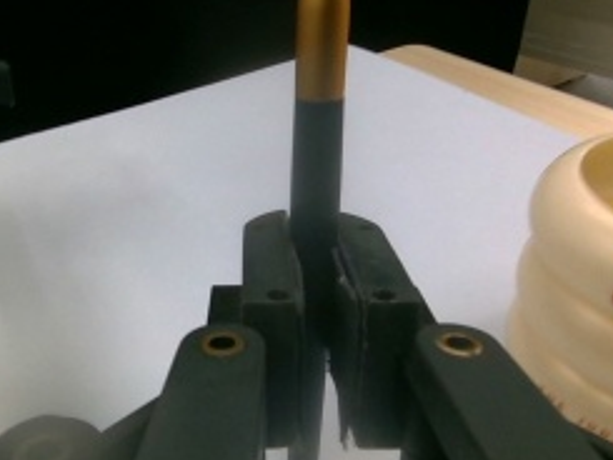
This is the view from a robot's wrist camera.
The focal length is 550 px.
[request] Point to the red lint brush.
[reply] I don't see a red lint brush.
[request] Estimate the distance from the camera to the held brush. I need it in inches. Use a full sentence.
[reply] Looking through the camera, the held brush is about 3.3 inches away.
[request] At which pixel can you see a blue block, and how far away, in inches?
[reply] I can't find the blue block in this picture.
